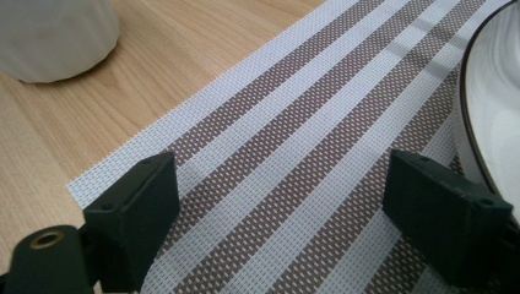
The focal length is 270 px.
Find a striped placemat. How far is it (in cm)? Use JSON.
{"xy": [293, 152], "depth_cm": 11.3}
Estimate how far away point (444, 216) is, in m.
0.065
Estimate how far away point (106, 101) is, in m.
0.126
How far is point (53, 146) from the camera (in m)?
0.114
